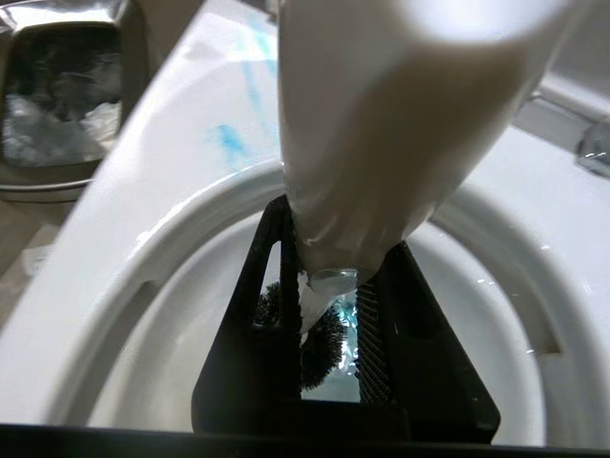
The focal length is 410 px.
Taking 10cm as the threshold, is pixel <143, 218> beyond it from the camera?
Yes.
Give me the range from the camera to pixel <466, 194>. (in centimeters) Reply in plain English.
It's roughly 25.0cm from the lens.
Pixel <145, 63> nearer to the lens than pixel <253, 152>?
No.
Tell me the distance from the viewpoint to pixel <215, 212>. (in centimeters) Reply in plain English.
25.1cm.
